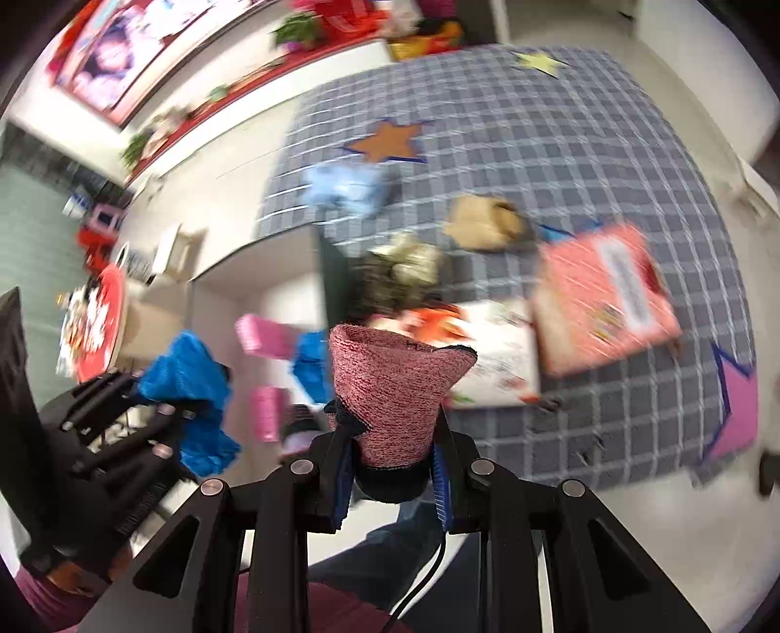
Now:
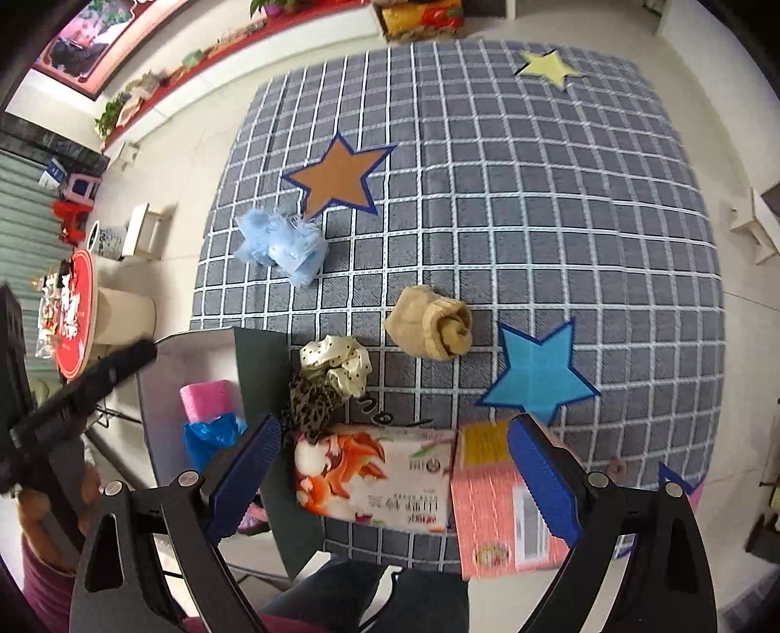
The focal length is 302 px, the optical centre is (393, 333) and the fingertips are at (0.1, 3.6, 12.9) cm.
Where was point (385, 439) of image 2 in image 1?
[463, 305]
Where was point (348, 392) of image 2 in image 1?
[419, 279]
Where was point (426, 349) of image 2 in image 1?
[485, 235]
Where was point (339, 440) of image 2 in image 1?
[416, 313]
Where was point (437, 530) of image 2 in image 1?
[531, 397]
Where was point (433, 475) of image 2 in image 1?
[519, 329]
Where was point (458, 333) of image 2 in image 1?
[510, 216]
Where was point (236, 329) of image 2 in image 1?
[315, 225]
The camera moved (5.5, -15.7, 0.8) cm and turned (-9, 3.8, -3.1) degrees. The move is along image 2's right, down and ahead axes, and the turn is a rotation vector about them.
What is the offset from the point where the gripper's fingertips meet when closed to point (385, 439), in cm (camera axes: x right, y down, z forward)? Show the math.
Same point in image 1: (463, 305)
Lens distortion: small
Corrected for the turn = (463, 305) rotated by (9, -3.8, 3.1) degrees = (446, 260)
Parallax in y = 260 - 439 = -179 px
Pixels from centre = 260 - 333 = -73 px
Depth = (focal length * move down - pixels from centre * move ahead) / parallax = (302 * (-15.7) - (-73) * 0.8) / (-179) = (-4741.4 - (-58.4)) / (-179) = -4683 / (-179) = 26.2 cm
Right of the camera ~ -0.7 cm
Down from the camera ~ 9.6 cm
Offset = (right, down, depth) - fingertips = (-0.7, 9.6, 26.2) - (0.1, 3.6, 12.9) = (-0.8, 6.0, 13.3) cm
Would the fingertips close on that exact spot? no
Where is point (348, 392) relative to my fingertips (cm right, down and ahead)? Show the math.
Same point in image 1: (419, 279)
Lens distortion: small
Corrected for the turn = (419, 279) rotated by (9, -3.8, 3.1) degrees = (404, 230)
Parallax in y = 230 - 392 = -162 px
Pixels from centre = 230 - 333 = -103 px
Depth = (focal length * move down - pixels from centre * move ahead) / parallax = (302 * (-15.7) - (-103) * 0.8) / (-162) = (-4741.4 - (-82.4)) / (-162) = -4659 / (-162) = 28.8 cm
Right of the camera ~ -4.4 cm
Down from the camera ~ 5.8 cm
Offset = (right, down, depth) - fingertips = (-4.4, 5.8, 28.8) - (0.1, 3.6, 12.9) = (-4.5, 2.2, 15.9) cm
Would the fingertips close on that exact spot? no
